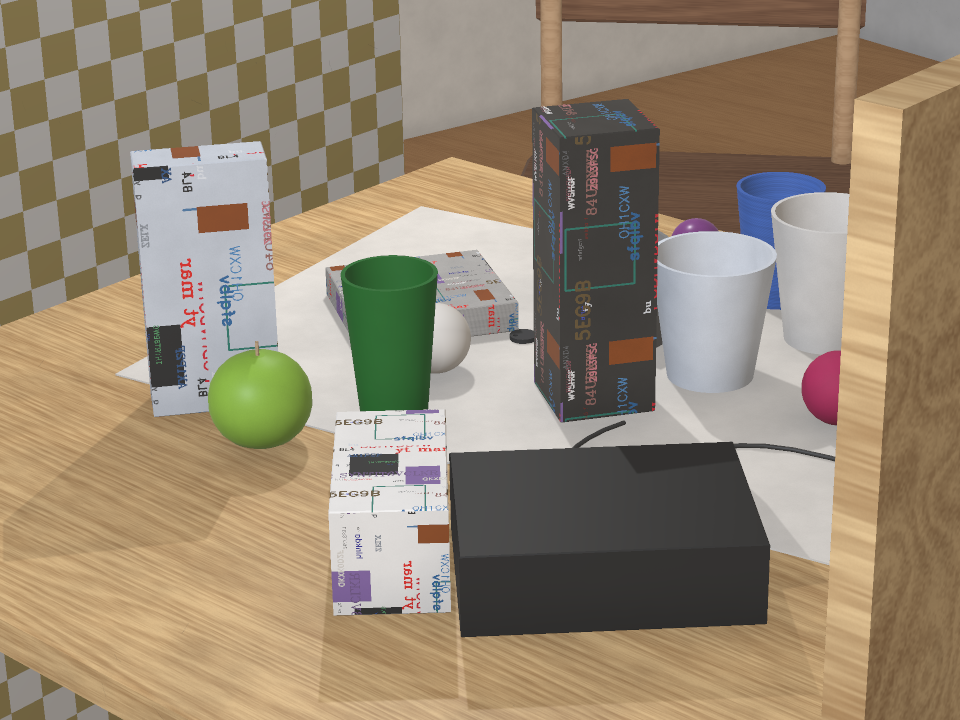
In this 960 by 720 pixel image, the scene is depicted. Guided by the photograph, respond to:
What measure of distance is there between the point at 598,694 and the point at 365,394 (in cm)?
37.3

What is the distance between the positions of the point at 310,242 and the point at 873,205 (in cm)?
113.6

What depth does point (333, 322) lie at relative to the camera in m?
1.735

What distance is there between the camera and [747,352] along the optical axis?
5.236 ft

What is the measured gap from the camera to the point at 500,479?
4.481 ft

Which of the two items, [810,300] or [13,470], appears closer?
[13,470]

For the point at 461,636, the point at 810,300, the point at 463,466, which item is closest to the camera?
the point at 461,636

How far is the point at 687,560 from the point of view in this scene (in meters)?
1.286

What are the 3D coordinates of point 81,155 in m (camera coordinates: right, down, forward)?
(-0.333, -0.171, 1.856)

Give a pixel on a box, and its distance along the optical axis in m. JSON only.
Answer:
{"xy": [595, 258], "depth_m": 1.518}

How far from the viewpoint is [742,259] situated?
5.343 ft

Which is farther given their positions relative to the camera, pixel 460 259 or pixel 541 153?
pixel 460 259

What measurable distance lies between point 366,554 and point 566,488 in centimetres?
13.2

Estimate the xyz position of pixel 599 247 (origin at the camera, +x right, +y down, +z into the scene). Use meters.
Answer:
(0.082, -0.077, 1.515)

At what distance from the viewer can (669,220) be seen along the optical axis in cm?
193.3

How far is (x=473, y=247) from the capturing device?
1878mm

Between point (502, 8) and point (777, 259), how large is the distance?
2.916 metres

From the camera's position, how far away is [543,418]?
1.570m
